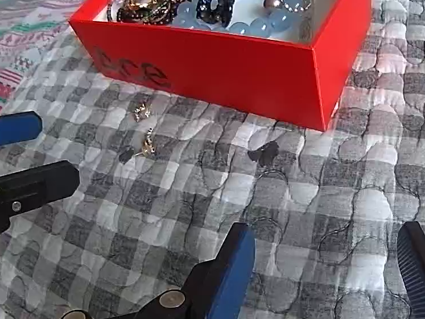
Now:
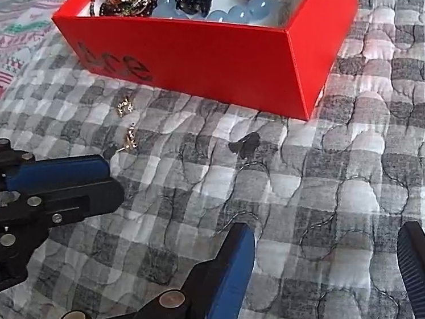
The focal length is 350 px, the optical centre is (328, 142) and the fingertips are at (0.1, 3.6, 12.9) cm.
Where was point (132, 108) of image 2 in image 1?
[149, 113]
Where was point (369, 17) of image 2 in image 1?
[381, 32]
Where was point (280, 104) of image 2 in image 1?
[298, 115]
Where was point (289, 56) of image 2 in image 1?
[313, 71]
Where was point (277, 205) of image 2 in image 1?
[296, 212]
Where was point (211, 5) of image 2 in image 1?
[232, 17]
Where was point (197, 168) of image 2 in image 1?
[216, 174]
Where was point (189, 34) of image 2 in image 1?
[211, 45]
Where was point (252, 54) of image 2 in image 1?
[274, 67]
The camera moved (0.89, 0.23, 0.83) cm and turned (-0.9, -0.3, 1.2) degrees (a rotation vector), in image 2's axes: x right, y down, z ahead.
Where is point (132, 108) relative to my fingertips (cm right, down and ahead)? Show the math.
Match in image 1: (149, 113)
Lens distortion: too large to triangulate
Estimated depth ≈ 19.2 cm
Right of the camera ≈ -12.2 cm
Down from the camera ≈ -2.1 cm
Offset = (right, down, depth) − fingertips = (-12.2, -2.1, 19.2) − (0.1, 3.6, 12.9) = (-12.3, -5.7, 6.3) cm
Would the fingertips close on that exact spot? no
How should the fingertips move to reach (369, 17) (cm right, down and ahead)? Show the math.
Match in image 1: (381, 32)
Lens distortion: small
With the camera's turn undone = (381, 32) rotated by (0.9, 0.3, -1.2) degrees = (381, 25)
Shift in x = 381 − 369 = 12 px
Pixels from centre = 381 − 328 = 53 px
Depth = (focal length × move right − pixels from centre × move ahead) / shift = (350 × 0.89 − 53 × 0.83) / 12 = (311.5 − 43.99) / 12 = 267.51 / 12 = 22.3 cm
Right of the camera ≈ 2.8 cm
Down from the camera ≈ -8.3 cm
Offset = (right, down, depth) − fingertips = (2.8, -8.3, 22.3) − (0.1, 3.6, 12.9) = (2.7, -11.9, 9.4) cm
Would the fingertips close on that exact spot? no
